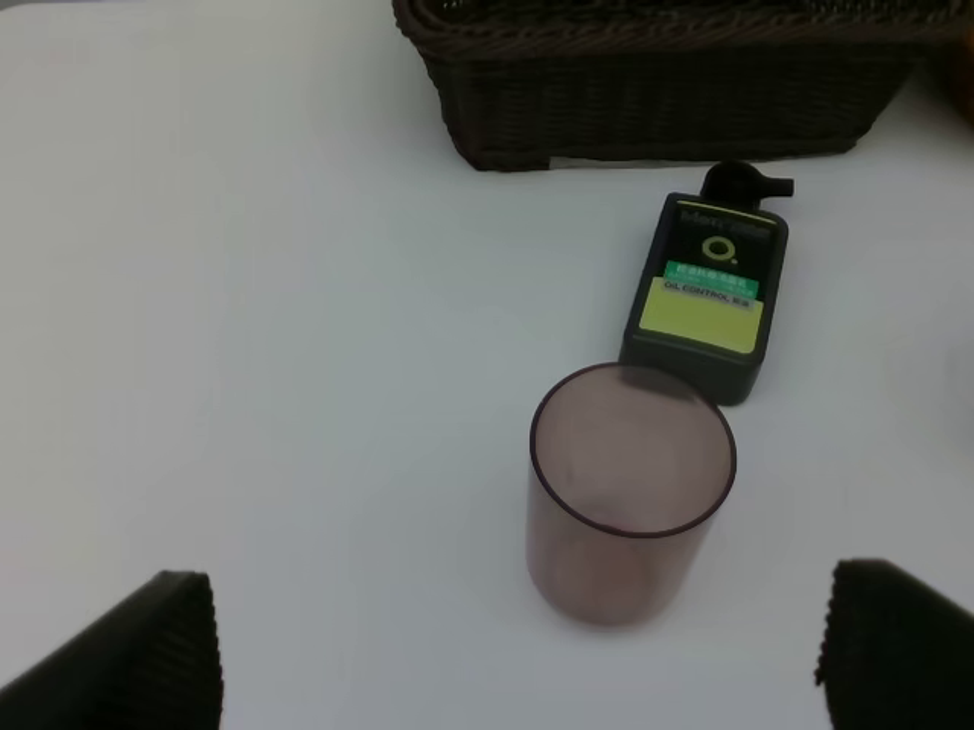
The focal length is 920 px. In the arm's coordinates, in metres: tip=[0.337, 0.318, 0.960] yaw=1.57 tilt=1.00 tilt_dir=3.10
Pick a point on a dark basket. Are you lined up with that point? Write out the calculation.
Dark basket: pixel (542, 79)
Going straight down, the gripper lands: below the picture
Gap right in the picture ~ 0.035 m
Gap up in the picture ~ 0.346 m
Picture right, in the arm's axes = (cos(yaw), sin(yaw)) = (cos(1.57), sin(1.57)) = (0.001, 1.000)
Picture up, in the arm's axes = (-sin(yaw), cos(yaw)) = (-1.000, 0.001)
Move = gap right * picture right + gap up * picture up = 0.035 * (0.001, 1.000) + 0.346 * (-1.000, 0.001) = (-0.346, 0.035) m
Target = tip + move = (0.337, 0.318) + (-0.346, 0.035) = (-0.009, 0.353) m
Distance to move = sqrt((-0.346)**2 + 0.035**2) = 0.348 m
Lined up (within 0.02 m)? 0.348 >= 0.02, so no
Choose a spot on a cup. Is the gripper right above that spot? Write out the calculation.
Cup: pixel (633, 452)
Going straight down, the gripper lands: below the picture
Gap right in the picture ~ 0.064 m
Gap up in the picture ~ 0.132 m
Picture right, in the arm's axes = (cos(yaw), sin(yaw)) = (cos(1.57), sin(1.57)) = (0.001, 1.000)
Picture up, in the arm's axes = (-sin(yaw), cos(yaw)) = (-1.000, 0.001)
Move = gap right * picture right + gap up * picture up = 0.064 * (0.001, 1.000) + 0.132 * (-1.000, 0.001) = (-0.132, 0.064) m
Target = tip + move = (0.337, 0.318) + (-0.132, 0.064) = (0.205, 0.382) m
Distance to move = sqrt((-0.132)**2 + 0.064**2) = 0.147 m
Lined up (within 0.02 m)? 0.147 >= 0.02, so no
